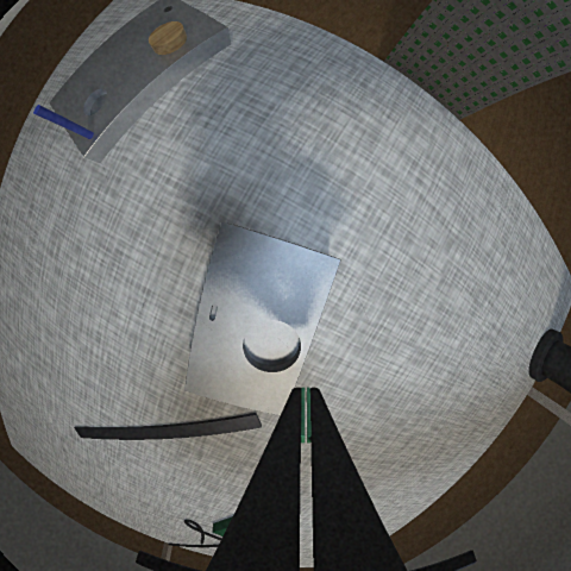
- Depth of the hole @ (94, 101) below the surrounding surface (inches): 0.4
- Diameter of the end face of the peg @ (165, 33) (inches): 1.2
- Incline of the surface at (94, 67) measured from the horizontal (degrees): 0
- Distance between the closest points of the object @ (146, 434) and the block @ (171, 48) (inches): 10.5
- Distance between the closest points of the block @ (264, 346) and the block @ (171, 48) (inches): 5.4
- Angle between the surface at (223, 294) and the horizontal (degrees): 0
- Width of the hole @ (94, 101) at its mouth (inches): 1.1
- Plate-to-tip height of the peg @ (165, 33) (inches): 0.5
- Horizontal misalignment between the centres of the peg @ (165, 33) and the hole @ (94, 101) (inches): 3.2
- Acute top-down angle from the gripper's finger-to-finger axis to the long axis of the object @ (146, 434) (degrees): 13
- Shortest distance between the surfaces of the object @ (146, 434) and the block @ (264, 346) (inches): 1.3
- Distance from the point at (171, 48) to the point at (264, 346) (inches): 10.1
